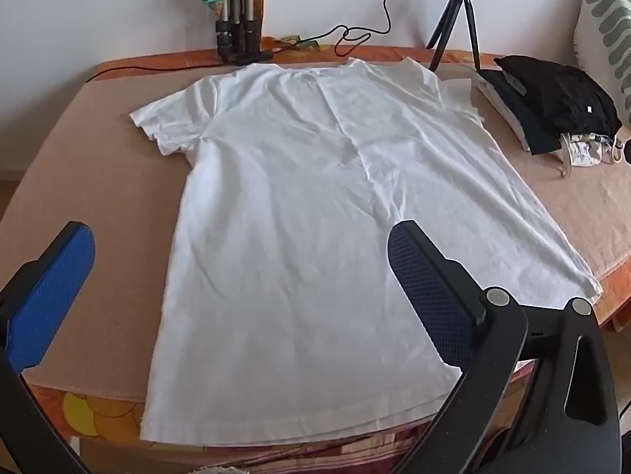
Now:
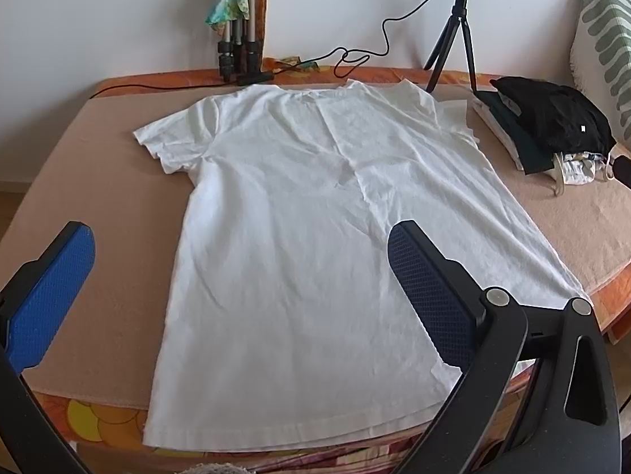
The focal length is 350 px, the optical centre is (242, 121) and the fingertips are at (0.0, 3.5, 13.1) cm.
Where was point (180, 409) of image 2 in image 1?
[178, 402]
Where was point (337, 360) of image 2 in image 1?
[342, 348]
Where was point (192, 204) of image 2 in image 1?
[189, 186]
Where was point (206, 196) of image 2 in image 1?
[204, 177]
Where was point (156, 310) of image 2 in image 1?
[153, 297]
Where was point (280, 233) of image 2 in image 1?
[281, 215]
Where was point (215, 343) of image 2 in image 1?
[215, 332]
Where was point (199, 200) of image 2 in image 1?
[197, 182]
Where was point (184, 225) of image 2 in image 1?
[181, 209]
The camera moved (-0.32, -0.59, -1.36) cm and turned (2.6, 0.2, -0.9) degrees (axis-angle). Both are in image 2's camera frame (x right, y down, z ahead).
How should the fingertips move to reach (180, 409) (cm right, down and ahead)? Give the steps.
In image 1: (178, 402)
Lens distortion: too large to triangulate
Depth ≈ 18.6 cm
Right of the camera ≈ -4.5 cm
Down from the camera ≈ 20.8 cm
From the fingertips = (right, down, depth) - fingertips = (-4.5, 20.8, 18.6) - (0.0, 3.5, 13.1) = (-4.5, 17.3, 5.5) cm
Is that point where the fingertips would close? no
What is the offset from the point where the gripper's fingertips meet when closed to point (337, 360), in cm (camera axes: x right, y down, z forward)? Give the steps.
In image 1: (342, 348)
Lens distortion: too large to triangulate
Depth ≈ 21.7 cm
Right of the camera ≈ 7.4 cm
Down from the camera ≈ 18.4 cm
From the fingertips = (right, down, depth) - fingertips = (7.4, 18.4, 21.7) - (0.0, 3.5, 13.1) = (7.4, 14.9, 8.6) cm
Is that point where the fingertips would close? no
